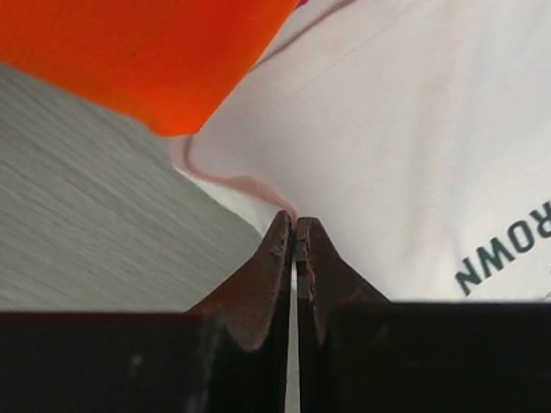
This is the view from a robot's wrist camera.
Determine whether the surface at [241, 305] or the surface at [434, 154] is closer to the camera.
The surface at [241, 305].

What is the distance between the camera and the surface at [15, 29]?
Around 0.14 m.

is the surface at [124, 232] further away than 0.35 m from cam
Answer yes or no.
No.

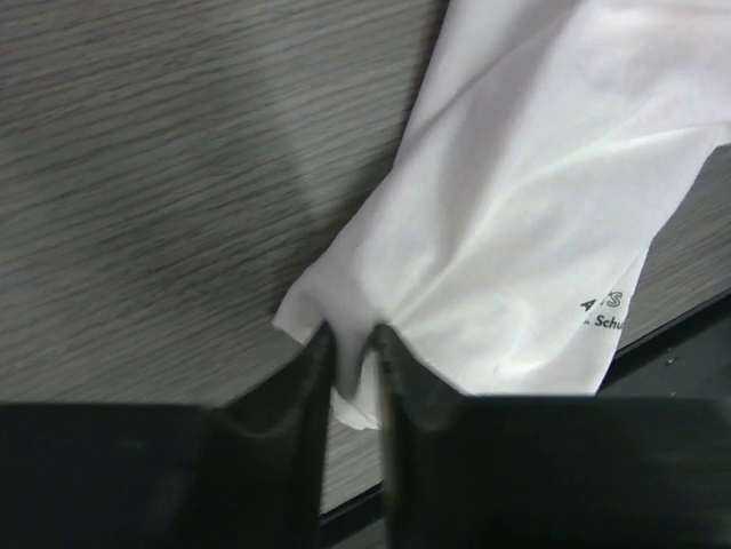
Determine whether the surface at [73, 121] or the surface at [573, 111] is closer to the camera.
The surface at [73, 121].

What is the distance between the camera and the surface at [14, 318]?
Around 0.12 m.

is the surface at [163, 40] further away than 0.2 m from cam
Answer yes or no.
No.

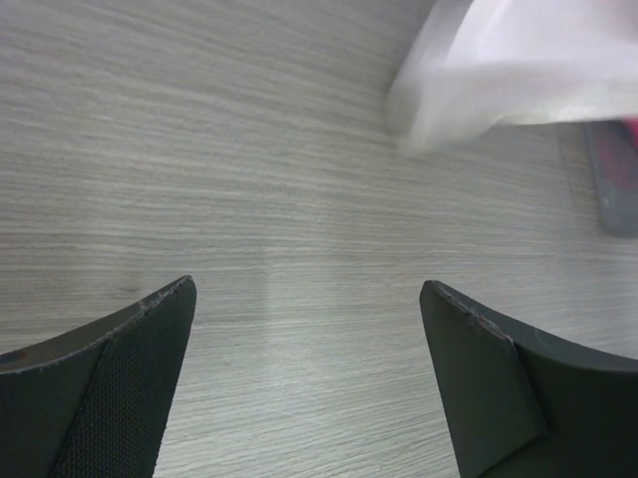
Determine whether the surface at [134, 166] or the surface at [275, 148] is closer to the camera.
The surface at [134, 166].

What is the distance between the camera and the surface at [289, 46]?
Around 0.31 m.

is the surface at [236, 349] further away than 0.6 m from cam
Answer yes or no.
No.

